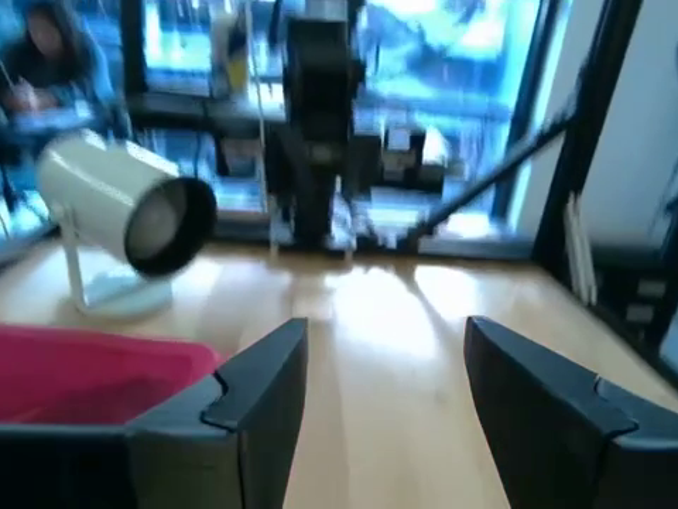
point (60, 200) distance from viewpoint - 427 mm.
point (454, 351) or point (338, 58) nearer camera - Point (338, 58).
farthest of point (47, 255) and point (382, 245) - Point (382, 245).
